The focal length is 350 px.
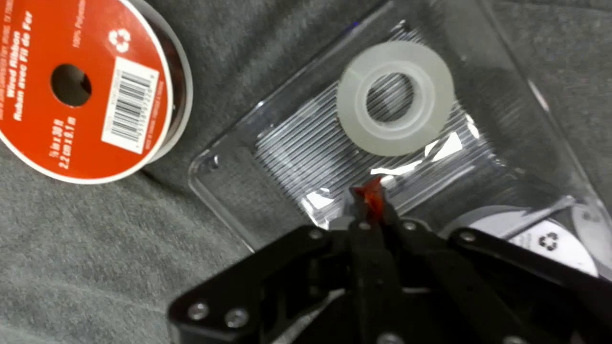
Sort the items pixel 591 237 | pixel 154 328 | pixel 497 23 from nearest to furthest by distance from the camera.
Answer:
pixel 154 328 → pixel 497 23 → pixel 591 237

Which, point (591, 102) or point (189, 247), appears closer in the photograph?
point (591, 102)

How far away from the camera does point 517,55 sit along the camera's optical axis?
0.545ft

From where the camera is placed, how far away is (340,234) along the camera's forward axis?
129 millimetres

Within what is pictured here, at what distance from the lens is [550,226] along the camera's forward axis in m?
0.184

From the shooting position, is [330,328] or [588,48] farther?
[588,48]

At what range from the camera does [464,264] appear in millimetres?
99

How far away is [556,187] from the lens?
185mm

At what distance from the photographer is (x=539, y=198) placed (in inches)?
7.41

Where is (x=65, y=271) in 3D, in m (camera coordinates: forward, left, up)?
(0.236, 0.162, -0.066)

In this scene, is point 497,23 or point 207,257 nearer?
point 497,23

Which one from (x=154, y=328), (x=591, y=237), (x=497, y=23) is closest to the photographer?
(x=154, y=328)

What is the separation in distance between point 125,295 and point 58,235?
5.8cm

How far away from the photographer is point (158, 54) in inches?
6.23

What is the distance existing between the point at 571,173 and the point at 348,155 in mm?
114

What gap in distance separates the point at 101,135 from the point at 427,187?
17.0 centimetres

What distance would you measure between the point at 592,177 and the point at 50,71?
27.5 cm

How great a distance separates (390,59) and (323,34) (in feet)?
0.124

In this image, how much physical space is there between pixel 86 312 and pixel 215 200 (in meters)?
0.135

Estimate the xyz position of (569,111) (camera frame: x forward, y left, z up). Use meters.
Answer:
(0.174, -0.130, 0.031)

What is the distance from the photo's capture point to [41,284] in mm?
241

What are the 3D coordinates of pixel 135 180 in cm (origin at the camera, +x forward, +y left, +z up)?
(20.9, 10.2, -0.4)

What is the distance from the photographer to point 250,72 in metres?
0.180
